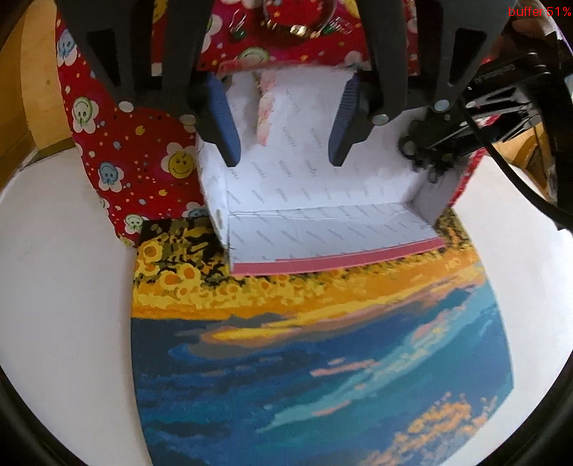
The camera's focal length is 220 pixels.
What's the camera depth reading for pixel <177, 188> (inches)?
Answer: 8.1
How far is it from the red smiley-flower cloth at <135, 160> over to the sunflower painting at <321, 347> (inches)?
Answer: 9.6
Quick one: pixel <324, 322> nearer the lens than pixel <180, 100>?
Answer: No.
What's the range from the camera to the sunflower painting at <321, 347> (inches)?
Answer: 6.8
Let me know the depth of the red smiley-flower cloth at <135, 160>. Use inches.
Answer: 6.6
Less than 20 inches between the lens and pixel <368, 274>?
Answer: Yes.
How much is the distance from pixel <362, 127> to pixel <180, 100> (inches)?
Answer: 2.8
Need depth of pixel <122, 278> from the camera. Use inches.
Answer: 8.9
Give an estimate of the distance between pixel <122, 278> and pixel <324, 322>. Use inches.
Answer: 10.1
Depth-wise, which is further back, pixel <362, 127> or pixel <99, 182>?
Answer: pixel <99, 182>
